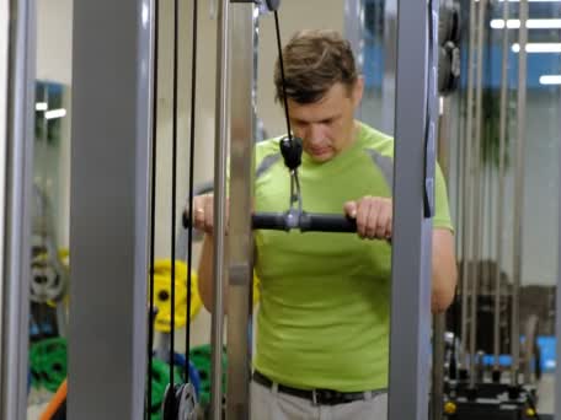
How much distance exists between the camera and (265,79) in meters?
3.15

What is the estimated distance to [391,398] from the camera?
103cm

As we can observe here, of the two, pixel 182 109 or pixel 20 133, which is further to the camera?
pixel 20 133

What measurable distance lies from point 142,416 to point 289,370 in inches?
31.9

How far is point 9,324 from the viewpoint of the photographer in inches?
65.9

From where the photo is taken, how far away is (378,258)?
166cm

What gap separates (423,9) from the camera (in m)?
1.03

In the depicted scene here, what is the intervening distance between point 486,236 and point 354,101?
189 centimetres

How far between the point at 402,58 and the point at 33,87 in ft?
3.00

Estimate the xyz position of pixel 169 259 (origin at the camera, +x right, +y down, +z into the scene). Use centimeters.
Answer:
(-18, 8, 153)

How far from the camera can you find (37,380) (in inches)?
146

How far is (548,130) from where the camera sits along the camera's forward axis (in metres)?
3.53

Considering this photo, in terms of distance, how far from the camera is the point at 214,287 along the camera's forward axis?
1.37 metres

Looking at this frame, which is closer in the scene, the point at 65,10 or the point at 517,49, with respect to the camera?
the point at 65,10

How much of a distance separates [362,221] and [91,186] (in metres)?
0.56

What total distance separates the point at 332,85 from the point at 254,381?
0.57 meters

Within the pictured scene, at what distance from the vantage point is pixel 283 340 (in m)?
1.72

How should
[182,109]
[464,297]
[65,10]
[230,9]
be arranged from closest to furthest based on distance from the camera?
[182,109] → [230,9] → [65,10] → [464,297]

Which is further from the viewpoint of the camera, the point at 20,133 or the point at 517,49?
the point at 517,49

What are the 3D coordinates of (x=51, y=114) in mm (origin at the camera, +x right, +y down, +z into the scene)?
(-916, -381, 3786)

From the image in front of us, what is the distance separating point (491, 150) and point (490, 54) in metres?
0.35

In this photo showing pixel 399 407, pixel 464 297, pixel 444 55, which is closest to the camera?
pixel 399 407

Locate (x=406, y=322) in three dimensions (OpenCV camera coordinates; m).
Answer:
(0.14, 0.12, 1.03)
